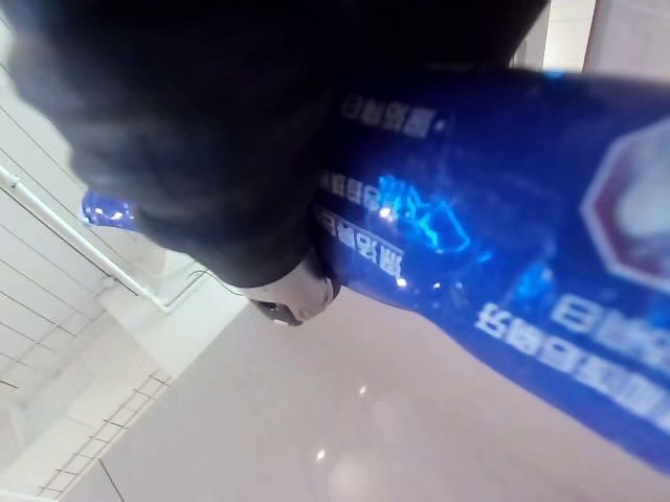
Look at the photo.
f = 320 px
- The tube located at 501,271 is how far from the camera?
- about 5.9 centimeters
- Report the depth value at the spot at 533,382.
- about 6.1 centimeters
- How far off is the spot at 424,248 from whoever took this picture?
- about 6.7 centimeters
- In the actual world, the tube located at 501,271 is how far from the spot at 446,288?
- about 1.1 centimeters
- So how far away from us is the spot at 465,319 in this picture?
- about 6.6 centimeters
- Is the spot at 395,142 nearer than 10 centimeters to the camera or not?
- yep
